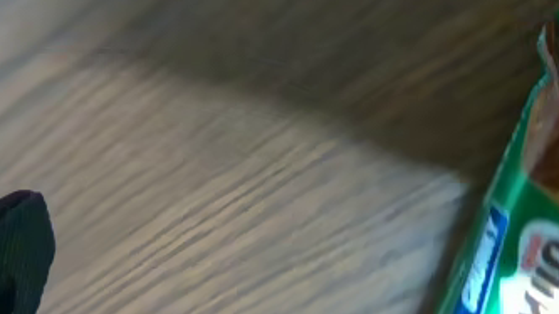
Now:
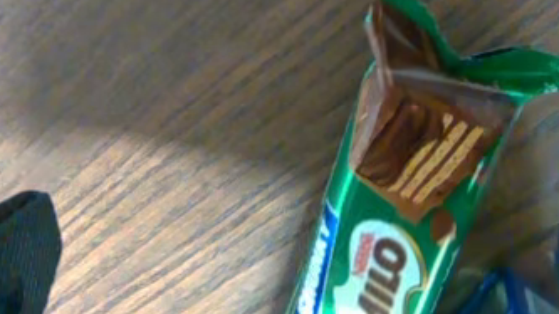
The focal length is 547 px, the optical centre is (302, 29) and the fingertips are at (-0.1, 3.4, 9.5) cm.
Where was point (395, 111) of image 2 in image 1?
out of view
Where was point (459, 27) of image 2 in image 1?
out of view
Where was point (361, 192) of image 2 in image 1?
[533, 195]
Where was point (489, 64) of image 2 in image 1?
out of view
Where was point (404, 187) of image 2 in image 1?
out of view
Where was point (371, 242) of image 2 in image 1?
[540, 242]
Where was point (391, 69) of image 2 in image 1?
out of view
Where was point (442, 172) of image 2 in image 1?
out of view
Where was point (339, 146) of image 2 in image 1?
[505, 152]
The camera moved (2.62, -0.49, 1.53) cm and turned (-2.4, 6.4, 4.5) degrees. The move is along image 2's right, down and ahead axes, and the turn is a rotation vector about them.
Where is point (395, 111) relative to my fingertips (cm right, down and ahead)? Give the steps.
In image 1: out of view, so can't triangulate
Depth by eye ~ 9.9 cm
Right of the camera = (x - centre x) * depth / focal length = (395 - 302) * 9.9 / 547 = 1.7 cm
Down from the camera = (y - centre y) * depth / focal length = (111 - 29) * 9.9 / 547 = 1.5 cm
From the fingertips = (right, down, depth) - fingertips = (1.7, 1.5, 9.9) - (-0.1, 3.4, 9.5) = (1.8, -1.9, 0.4) cm
Between the fingers? maybe
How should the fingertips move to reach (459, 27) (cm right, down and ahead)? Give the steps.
In image 1: out of view, so can't triangulate
Depth by eye ~ 11.4 cm
Right of the camera = (x - centre x) * depth / focal length = (459 - 302) * 11.4 / 547 = 3.3 cm
Down from the camera = (y - centre y) * depth / focal length = (27 - 29) * 11.4 / 547 = 0.0 cm
From the fingertips = (right, down, depth) - fingertips = (3.3, 0.0, 11.4) - (-0.1, 3.4, 9.5) = (3.4, -3.4, 1.9) cm
Between the fingers? no
